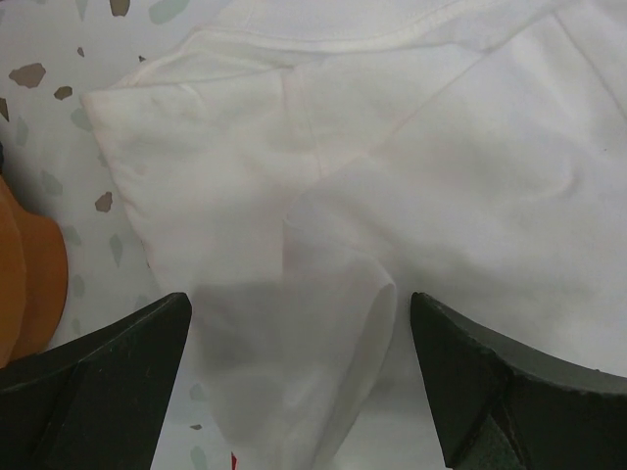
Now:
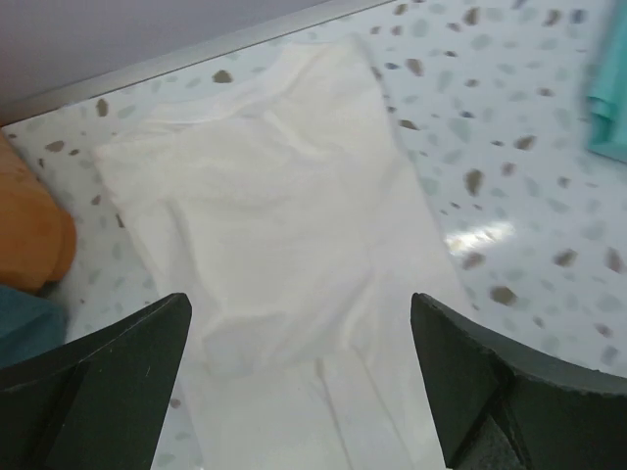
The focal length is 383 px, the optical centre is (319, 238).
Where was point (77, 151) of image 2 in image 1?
[70, 90]
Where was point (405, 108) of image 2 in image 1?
out of view
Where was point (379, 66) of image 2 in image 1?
out of view
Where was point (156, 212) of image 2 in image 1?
[222, 251]
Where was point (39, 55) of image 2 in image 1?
out of view
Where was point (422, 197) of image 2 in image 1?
out of view
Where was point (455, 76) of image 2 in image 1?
out of view
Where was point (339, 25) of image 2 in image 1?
out of view
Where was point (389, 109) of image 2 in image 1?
out of view
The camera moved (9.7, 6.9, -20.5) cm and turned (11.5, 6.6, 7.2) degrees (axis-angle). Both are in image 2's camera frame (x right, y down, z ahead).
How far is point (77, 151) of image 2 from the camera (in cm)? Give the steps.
Same point in image 1: (70, 90)
Lens distortion: small
Without the rotation = (70, 90) rotated by (-11.5, -6.6, -7.2) degrees = (4, 200)
Parallax in x = 4 - 77 = -73 px
Pixels from centre = 4 - 319 = -315 px
Depth = (focal length * move right - pixels from centre * move ahead) / parallax = (383 * 9.7 - (-315) * (-20.5)) / (-73) = (3715.1 - 6457.5) / (-73) = -2742.4 / (-73) = 37.6 cm
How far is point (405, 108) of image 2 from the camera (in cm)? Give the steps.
Same point in image 1: out of view, so can't triangulate
Depth ~ 35.5 cm
